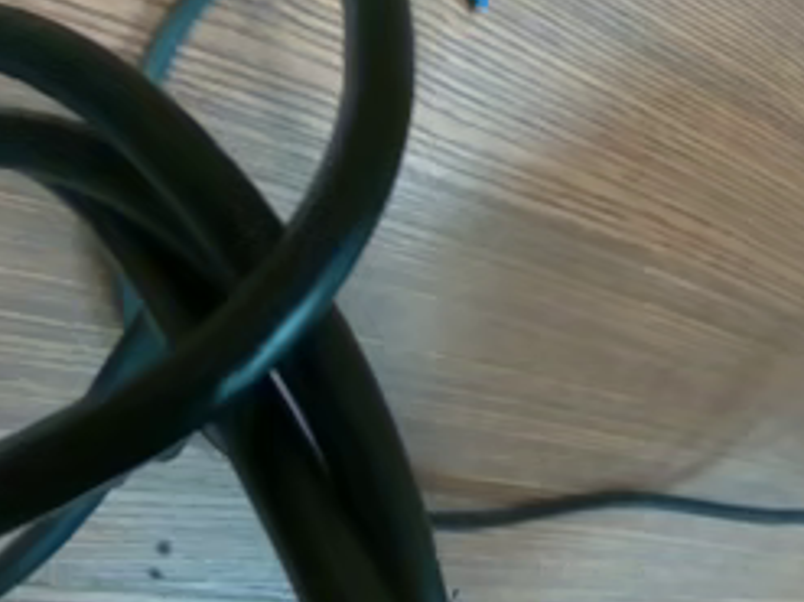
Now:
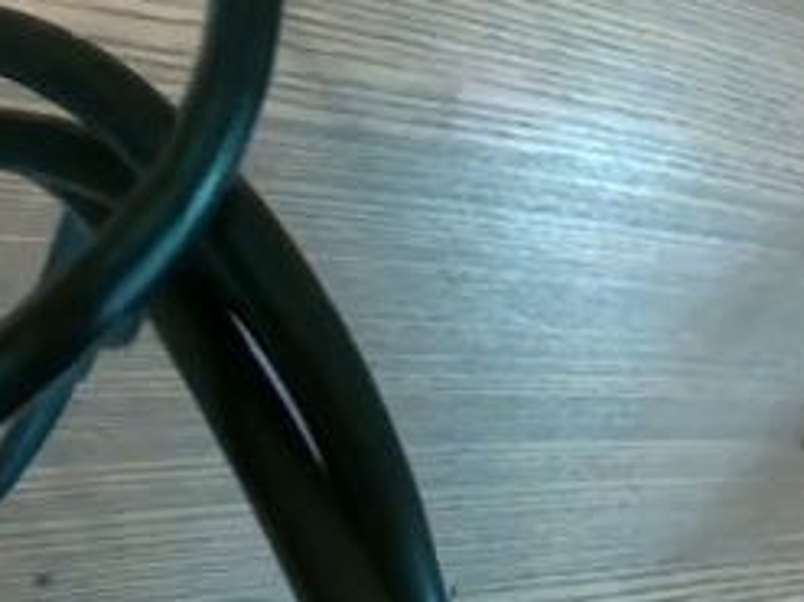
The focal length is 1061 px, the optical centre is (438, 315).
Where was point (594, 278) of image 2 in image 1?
[635, 351]
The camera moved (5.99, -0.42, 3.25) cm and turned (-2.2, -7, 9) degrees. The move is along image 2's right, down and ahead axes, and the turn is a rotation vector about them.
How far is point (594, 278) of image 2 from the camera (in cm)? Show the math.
In image 1: (635, 351)
Lens distortion: small
With the camera's turn undone = (635, 351) rotated by (2.2, 7, -9) degrees = (772, 268)
Shift in x = 772 − 594 = 178 px
Pixels from centre = 772 − 438 = 334 px
Depth = (focal length × move right − pixels from centre × move ahead) ÷ shift = (1061 × 5.99 − 334 × 3.25) ÷ 178 = (6355.39 − 1085.5) ÷ 178 = 5269.89 ÷ 178 = 29.6 cm
